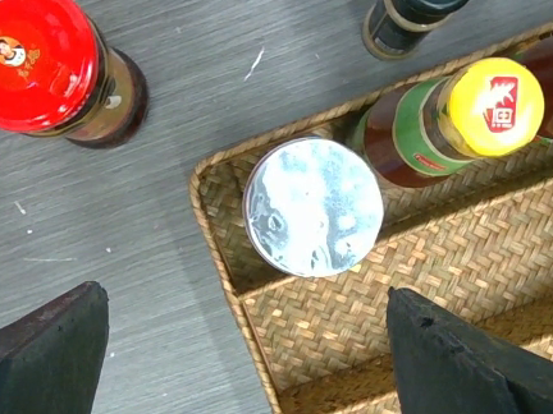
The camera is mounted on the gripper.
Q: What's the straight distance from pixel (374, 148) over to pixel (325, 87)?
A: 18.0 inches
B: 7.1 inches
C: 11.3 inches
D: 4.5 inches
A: D
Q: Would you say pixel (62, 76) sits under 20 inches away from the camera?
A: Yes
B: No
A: A
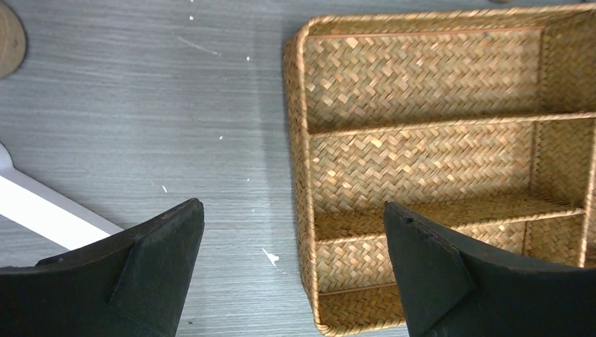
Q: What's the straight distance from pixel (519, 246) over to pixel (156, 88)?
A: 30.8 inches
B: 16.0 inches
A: B
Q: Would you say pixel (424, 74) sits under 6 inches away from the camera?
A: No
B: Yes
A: A
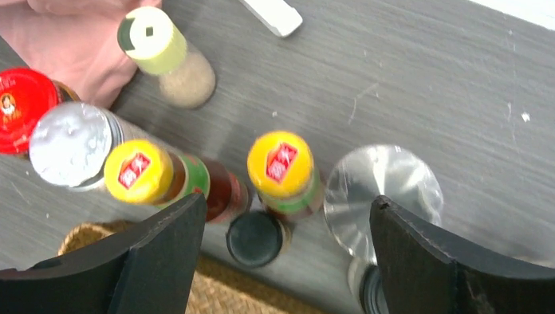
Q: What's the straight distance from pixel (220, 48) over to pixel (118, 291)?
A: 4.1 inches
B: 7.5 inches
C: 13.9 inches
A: C
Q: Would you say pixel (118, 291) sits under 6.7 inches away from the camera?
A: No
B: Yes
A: B
